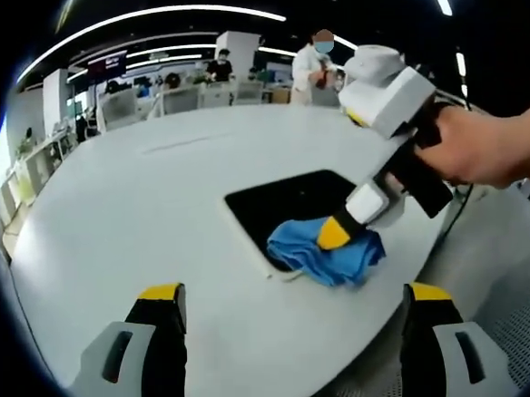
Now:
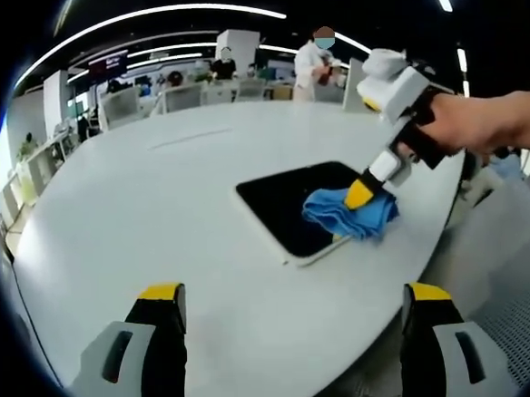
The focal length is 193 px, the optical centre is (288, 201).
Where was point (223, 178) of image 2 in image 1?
[214, 185]
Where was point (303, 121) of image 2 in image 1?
[298, 127]
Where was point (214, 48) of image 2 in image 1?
[213, 50]
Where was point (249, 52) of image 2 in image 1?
[248, 54]
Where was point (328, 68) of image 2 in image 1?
[323, 72]
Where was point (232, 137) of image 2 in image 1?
[226, 143]
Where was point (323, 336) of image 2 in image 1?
[305, 351]
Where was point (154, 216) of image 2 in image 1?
[145, 225]
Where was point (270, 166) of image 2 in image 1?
[262, 175]
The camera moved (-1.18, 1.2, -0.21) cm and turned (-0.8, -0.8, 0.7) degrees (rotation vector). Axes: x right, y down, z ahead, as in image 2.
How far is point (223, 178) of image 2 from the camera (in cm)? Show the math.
Match in image 1: (214, 185)
Lens distortion: small
Without the rotation = (214, 185) rotated by (0.8, 0.8, -0.7) degrees = (217, 183)
Disparity in x = 217 - 223 = -6 px, too small to triangulate
Depth by eye: about 31.2 cm
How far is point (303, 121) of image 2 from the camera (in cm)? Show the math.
Match in image 1: (298, 127)
Lens distortion: small
Without the rotation = (298, 127) rotated by (0.8, 0.8, -0.7) degrees = (300, 124)
Disparity in x = 300 - 303 = -3 px, too small to triangulate
Depth by eye: about 70.7 cm
